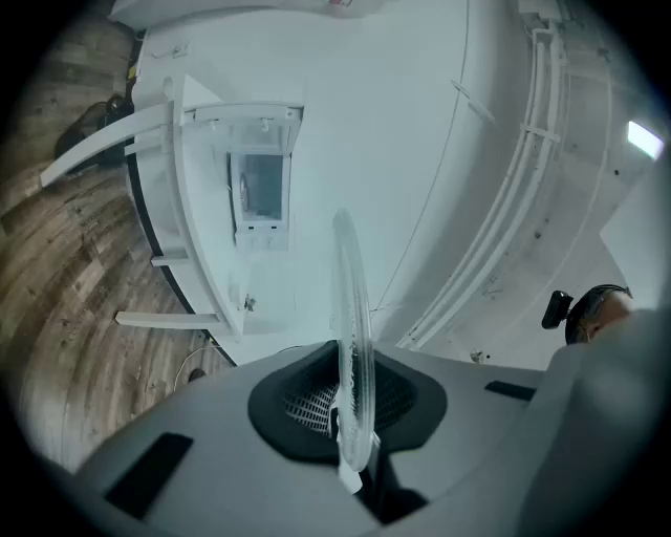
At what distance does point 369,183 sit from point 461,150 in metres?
0.978

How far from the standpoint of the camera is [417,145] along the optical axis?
89.5cm

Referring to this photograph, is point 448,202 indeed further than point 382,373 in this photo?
Yes

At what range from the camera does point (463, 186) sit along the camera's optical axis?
1.208 metres

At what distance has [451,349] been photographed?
6.837 ft

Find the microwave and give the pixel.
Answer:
(260, 193)

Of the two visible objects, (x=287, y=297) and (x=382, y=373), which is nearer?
(x=382, y=373)

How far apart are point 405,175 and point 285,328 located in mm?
1913

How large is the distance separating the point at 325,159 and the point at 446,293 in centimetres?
189.9

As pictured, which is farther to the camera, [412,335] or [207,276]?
[412,335]

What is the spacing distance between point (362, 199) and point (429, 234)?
89.0 cm

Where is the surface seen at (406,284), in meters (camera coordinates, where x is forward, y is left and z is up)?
(1.886, -0.873, -0.227)

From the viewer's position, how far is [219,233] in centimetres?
49.7

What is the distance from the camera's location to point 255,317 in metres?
1.472

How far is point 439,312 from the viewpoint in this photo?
5.892ft

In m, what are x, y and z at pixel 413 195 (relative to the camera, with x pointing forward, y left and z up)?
(1.148, -0.623, 0.578)

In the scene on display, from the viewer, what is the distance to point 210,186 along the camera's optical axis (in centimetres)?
39.3

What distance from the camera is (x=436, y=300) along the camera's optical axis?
5.921 ft
